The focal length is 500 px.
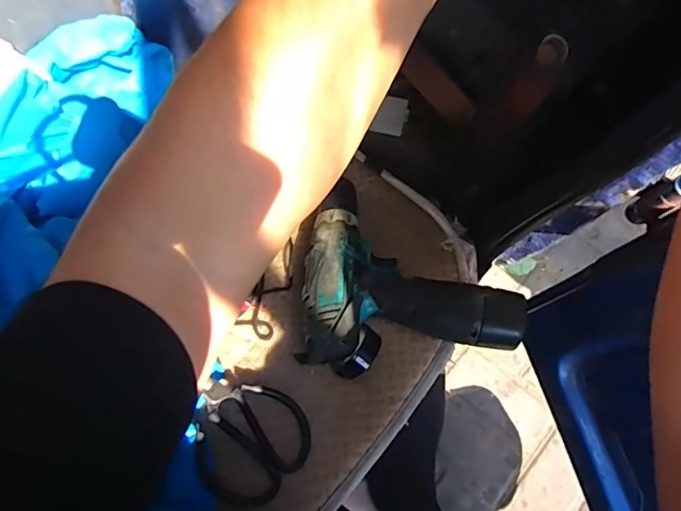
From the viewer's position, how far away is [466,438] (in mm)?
847

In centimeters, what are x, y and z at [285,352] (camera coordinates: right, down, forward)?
(-5.1, 9.1, 47.2)

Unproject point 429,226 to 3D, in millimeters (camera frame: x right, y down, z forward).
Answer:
(91, -30, 518)

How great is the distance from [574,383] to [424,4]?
373mm

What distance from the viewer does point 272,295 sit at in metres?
0.506

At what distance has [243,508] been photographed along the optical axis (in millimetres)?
391

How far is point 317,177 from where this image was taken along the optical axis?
0.236 meters

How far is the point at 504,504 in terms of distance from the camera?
824 mm

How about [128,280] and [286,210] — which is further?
[286,210]

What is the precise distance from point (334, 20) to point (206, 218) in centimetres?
9.9

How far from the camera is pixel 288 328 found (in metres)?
0.485

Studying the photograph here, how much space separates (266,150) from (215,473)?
0.295 meters

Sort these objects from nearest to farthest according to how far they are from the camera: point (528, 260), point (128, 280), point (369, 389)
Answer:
point (128, 280) → point (369, 389) → point (528, 260)

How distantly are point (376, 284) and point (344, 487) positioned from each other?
6.78 inches

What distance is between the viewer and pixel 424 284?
1.488 ft

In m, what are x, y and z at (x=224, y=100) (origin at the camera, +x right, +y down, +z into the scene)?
(-0.049, -0.065, 0.212)

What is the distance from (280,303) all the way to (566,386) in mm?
281

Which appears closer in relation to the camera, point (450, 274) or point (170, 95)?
point (170, 95)

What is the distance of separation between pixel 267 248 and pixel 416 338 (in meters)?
0.257

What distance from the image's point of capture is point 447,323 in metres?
0.438

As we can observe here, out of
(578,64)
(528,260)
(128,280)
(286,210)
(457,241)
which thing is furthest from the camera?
(528,260)

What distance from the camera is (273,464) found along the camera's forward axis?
1.356 ft

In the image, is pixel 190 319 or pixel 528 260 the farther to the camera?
pixel 528 260
